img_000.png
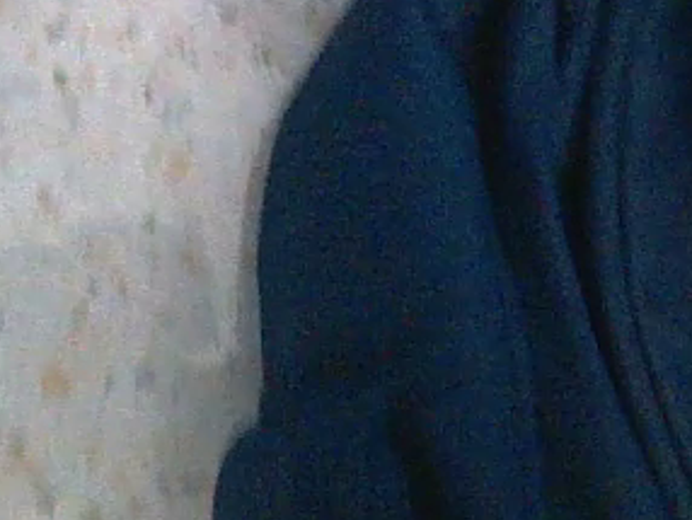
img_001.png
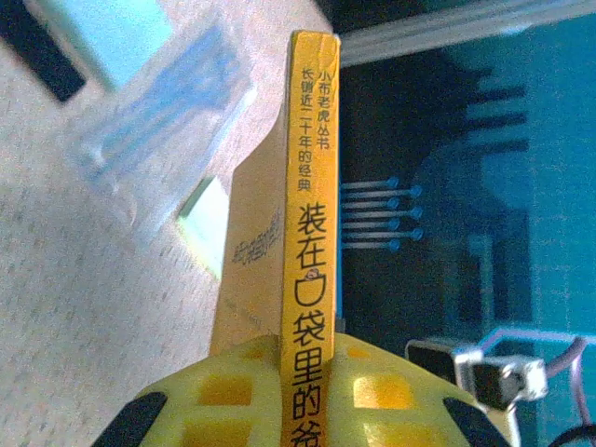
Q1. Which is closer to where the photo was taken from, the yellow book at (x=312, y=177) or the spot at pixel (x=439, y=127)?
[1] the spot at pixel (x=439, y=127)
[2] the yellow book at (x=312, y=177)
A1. 2

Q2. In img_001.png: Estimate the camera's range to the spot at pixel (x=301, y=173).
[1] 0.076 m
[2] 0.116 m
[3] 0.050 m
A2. 1

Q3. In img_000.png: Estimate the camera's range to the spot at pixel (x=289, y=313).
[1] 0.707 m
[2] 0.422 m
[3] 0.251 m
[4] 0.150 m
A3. 4

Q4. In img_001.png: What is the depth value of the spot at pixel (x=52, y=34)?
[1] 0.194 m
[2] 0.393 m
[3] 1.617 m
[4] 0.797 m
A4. 1

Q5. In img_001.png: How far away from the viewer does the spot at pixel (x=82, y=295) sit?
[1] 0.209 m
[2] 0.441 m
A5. 1

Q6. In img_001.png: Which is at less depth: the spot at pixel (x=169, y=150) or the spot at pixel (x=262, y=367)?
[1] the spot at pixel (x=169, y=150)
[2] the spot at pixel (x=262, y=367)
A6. 2

